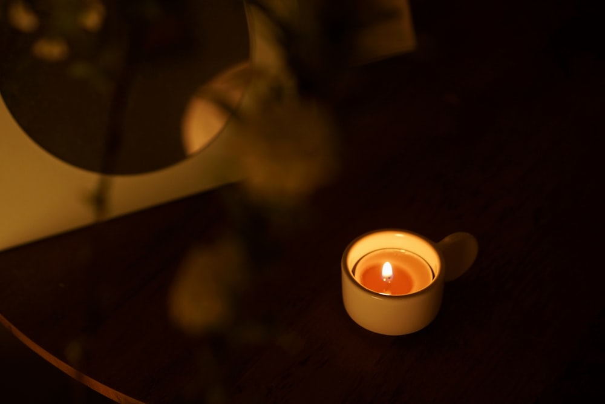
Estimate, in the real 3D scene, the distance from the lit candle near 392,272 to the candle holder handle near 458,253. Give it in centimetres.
3.5 cm

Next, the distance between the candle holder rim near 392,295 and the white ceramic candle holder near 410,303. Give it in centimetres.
0.9 cm

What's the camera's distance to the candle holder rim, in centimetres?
46.2 cm

